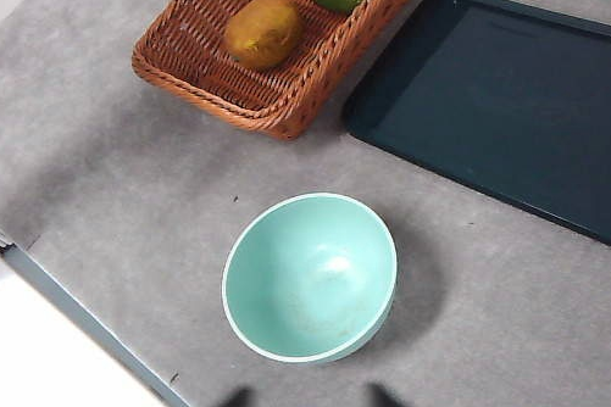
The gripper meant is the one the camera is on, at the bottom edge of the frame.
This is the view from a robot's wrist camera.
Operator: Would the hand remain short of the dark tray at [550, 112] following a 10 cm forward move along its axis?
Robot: Yes
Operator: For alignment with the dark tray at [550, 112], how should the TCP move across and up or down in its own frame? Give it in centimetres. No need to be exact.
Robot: Right: 18 cm, up: 3 cm
